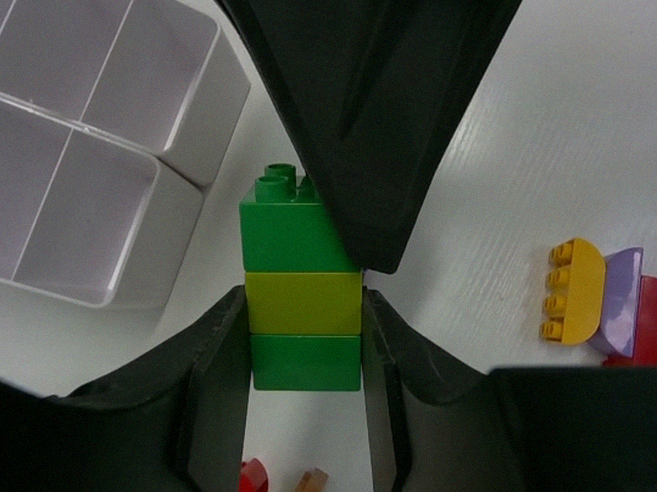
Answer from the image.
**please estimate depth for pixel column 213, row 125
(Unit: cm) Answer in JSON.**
{"value_cm": 32.3}

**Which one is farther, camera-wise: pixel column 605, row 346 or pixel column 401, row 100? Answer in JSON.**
{"value": "pixel column 605, row 346"}

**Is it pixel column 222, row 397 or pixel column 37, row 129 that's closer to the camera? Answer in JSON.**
{"value": "pixel column 222, row 397"}

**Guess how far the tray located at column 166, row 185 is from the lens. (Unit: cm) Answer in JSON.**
{"value_cm": 29.3}

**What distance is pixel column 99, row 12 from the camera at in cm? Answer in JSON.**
{"value_cm": 31.1}

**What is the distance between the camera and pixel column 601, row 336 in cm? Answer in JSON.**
{"value_cm": 27.2}

